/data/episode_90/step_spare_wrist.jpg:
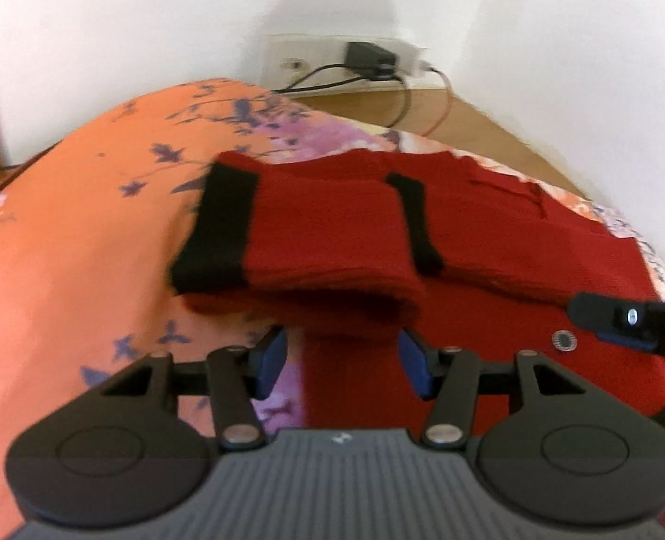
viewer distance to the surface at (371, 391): 0.195 meters
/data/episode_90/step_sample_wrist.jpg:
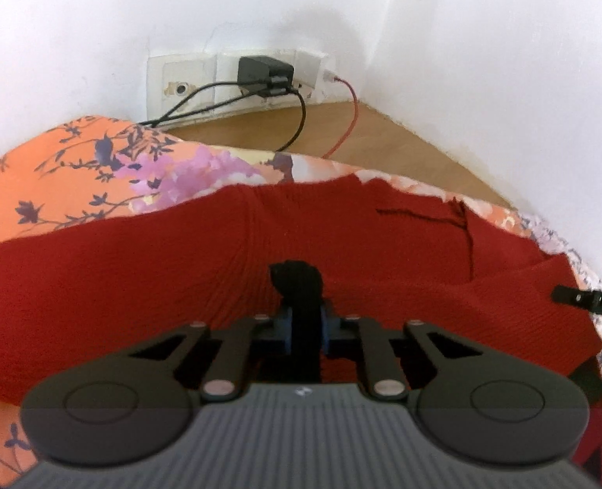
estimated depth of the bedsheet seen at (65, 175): 0.192 meters
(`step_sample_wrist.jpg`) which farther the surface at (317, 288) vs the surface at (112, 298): The surface at (112, 298)
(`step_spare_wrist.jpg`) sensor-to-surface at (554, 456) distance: 0.048 meters
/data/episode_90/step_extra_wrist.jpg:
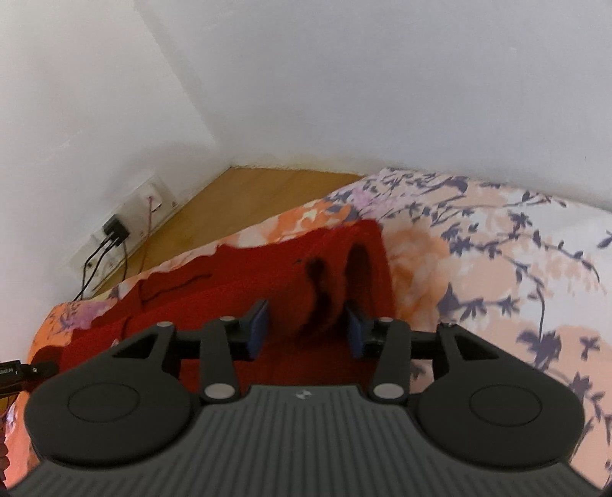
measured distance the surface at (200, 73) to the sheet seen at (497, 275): 0.533 meters
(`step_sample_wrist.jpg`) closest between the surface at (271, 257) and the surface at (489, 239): The surface at (271, 257)
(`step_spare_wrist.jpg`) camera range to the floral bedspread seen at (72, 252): 0.206 meters
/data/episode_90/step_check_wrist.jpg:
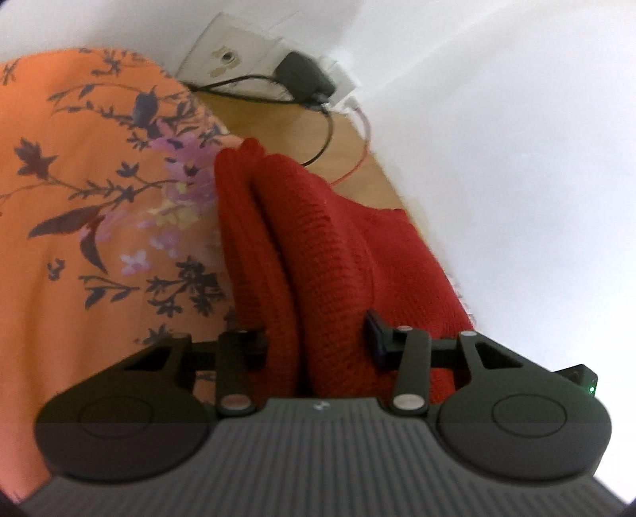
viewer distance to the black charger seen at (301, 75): 0.305 meters
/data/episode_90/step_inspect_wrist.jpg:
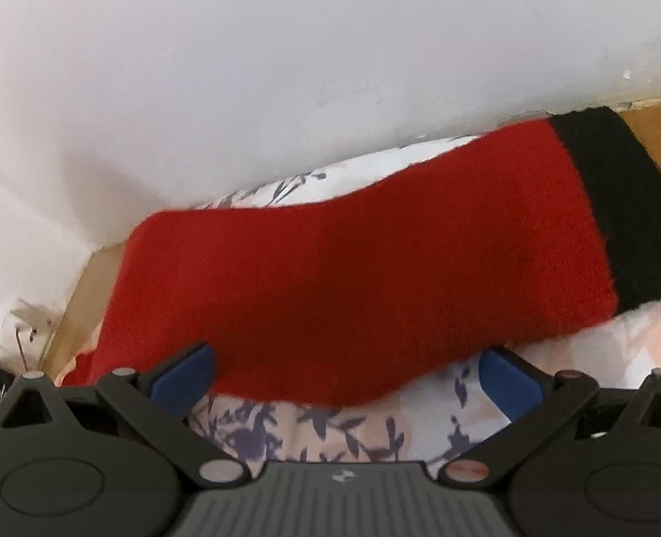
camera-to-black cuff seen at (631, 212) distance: 0.138 meters
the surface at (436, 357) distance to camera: 0.165 meters
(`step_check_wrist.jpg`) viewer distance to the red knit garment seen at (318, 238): 0.132 meters
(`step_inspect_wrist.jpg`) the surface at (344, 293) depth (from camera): 0.198 meters
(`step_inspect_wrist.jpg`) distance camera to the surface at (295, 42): 0.212 meters
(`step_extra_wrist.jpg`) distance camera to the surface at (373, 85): 0.259 meters
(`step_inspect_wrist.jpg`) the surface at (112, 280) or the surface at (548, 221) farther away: The surface at (112, 280)
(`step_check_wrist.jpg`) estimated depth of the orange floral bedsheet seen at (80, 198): 0.136 meters
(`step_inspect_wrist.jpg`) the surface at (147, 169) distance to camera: 0.385 meters
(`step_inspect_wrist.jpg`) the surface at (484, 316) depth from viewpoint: 0.158 meters
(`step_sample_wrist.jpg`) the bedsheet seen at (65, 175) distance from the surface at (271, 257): 0.203 meters
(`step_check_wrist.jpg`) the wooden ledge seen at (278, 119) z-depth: 0.384 meters
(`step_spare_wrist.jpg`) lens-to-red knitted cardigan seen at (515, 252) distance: 0.307 meters
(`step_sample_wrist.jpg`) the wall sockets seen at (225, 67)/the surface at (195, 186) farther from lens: The wall sockets seen at (225, 67)
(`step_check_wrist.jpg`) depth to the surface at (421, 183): 0.575 meters
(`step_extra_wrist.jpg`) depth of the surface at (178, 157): 0.551 meters
